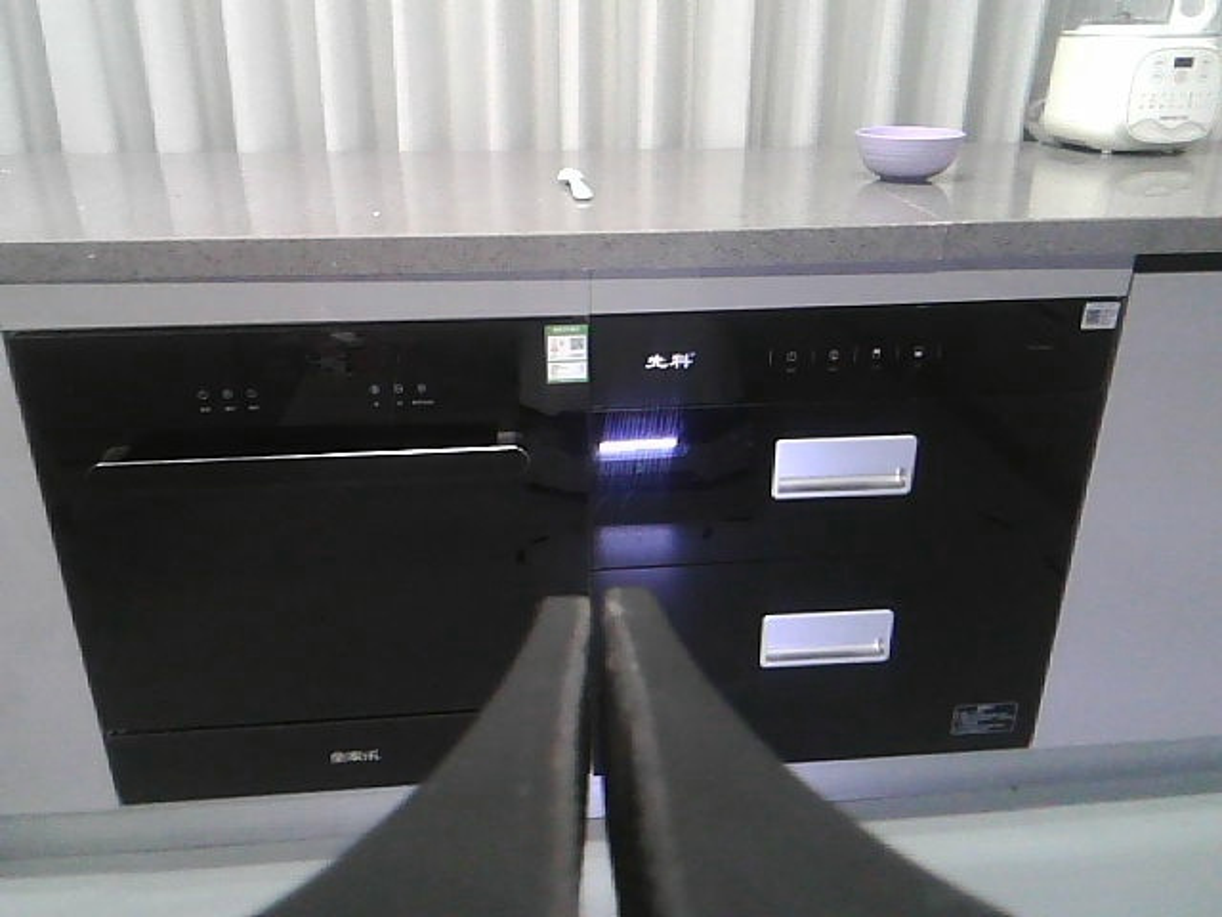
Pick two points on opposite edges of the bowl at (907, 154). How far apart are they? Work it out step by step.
Real span ~ 11.1 cm
Endpoints: (860, 154), (955, 154)
Span in pixels = 955 - 860 = 95 px
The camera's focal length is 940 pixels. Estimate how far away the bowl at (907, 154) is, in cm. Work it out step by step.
Depth = focal length * real span / span in pixels = 940 * 11.1 / 95 = 109.8 cm
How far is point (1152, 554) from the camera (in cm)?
115.7
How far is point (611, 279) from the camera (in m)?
0.967
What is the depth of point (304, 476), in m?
1.021
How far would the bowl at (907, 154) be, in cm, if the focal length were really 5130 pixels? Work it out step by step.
Depth = focal length * real span / span in pixels = 5130 * 11.1 / 95 = 599.4 cm
